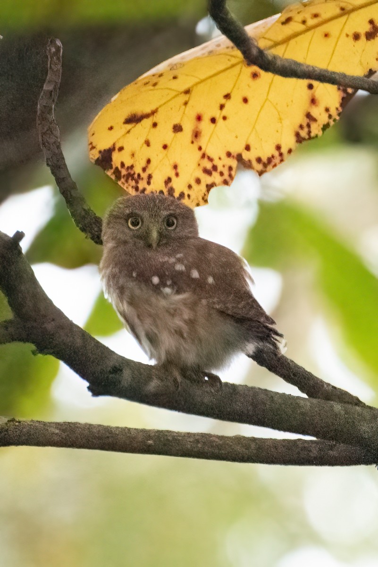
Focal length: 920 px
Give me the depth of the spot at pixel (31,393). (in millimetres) Roughly 524 mm
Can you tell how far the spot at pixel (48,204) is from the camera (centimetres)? Roughly 51.9 cm
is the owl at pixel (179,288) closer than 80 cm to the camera Yes
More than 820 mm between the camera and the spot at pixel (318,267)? No
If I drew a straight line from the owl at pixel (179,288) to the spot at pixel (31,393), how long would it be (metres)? Roughly 0.106 m
